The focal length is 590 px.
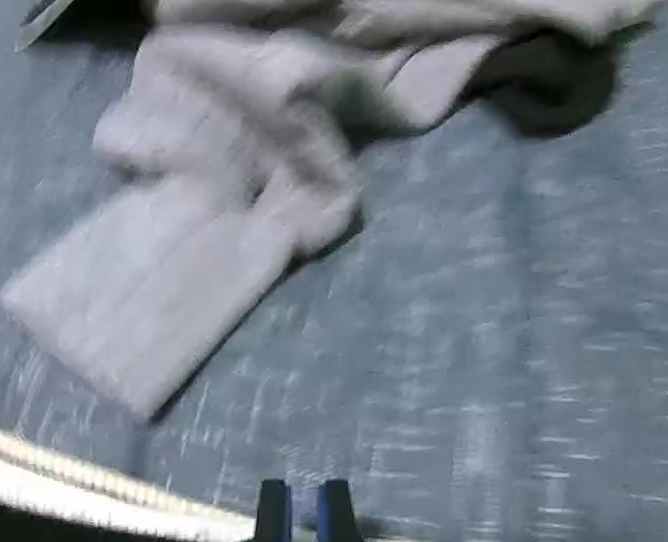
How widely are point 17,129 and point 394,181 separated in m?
0.19

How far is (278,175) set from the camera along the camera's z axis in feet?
0.68

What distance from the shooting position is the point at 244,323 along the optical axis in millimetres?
183

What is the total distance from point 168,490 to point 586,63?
0.27 meters

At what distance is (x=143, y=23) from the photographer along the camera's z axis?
12.18 inches

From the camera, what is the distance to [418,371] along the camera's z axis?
17.1cm

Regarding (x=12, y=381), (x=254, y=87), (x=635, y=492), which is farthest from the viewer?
(x=254, y=87)

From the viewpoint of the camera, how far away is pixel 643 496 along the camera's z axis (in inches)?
5.62

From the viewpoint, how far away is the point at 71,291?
183 millimetres

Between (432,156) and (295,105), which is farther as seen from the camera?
(432,156)

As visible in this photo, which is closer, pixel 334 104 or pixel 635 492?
pixel 635 492

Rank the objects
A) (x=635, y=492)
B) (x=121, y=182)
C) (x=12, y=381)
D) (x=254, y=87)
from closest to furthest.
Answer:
(x=635, y=492) < (x=12, y=381) < (x=254, y=87) < (x=121, y=182)

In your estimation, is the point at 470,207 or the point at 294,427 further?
the point at 470,207

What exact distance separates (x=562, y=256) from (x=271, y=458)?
123 millimetres

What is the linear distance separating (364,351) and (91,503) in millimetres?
90

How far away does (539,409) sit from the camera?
0.16 meters

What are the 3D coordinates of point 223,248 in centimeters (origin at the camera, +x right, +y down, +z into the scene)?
(-3.6, -0.8, 19.1)

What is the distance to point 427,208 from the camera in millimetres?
215

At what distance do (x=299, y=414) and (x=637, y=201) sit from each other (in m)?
0.16

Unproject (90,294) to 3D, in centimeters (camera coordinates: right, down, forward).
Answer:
(-8.0, 0.6, 18.1)

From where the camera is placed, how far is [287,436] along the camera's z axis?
15.9cm

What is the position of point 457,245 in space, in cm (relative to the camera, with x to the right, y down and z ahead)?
(4.3, -0.9, 20.2)

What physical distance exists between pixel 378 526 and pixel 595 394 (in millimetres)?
78
